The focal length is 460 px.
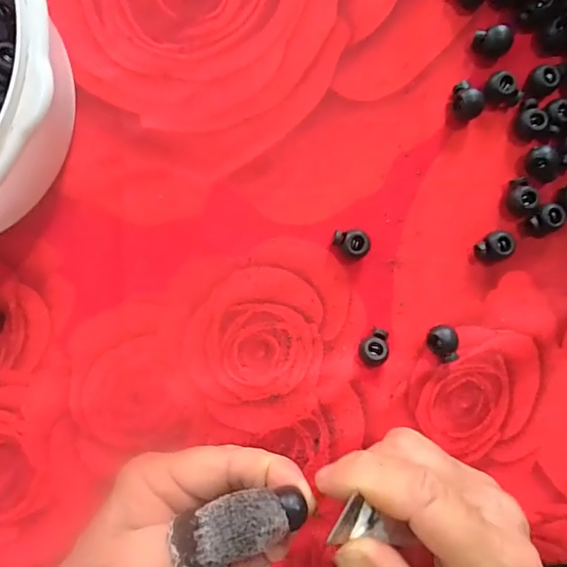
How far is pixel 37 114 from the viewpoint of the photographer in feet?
0.531

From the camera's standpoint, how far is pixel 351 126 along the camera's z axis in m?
0.245

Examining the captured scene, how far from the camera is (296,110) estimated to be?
0.789 feet

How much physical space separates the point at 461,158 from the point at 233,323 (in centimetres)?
15.0

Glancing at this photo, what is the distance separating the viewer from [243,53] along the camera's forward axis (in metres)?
0.238

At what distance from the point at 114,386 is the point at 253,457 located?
8.4 cm

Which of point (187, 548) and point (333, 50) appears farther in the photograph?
point (333, 50)

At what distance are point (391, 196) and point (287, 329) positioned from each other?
0.091m

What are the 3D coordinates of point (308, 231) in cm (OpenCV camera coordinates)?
(1.3, -2.8, 24.4)

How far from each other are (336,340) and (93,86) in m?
0.178

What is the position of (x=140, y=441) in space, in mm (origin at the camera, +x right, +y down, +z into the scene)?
(-72, 79, 231)

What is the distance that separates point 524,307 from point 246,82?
7.47 inches

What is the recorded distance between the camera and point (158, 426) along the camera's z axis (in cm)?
23.3

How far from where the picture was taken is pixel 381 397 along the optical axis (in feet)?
0.798

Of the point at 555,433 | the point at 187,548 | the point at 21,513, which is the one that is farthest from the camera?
the point at 555,433

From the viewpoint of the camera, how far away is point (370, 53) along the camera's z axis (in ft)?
0.799

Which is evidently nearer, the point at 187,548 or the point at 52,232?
the point at 187,548

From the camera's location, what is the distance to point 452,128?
0.244 meters

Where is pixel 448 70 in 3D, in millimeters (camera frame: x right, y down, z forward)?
(87, -113, 243)

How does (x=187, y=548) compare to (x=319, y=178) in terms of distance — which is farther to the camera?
(x=319, y=178)

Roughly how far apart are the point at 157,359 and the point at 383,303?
12.3cm

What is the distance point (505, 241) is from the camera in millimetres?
237

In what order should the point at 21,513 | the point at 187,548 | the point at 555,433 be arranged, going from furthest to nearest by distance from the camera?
the point at 555,433 > the point at 21,513 > the point at 187,548
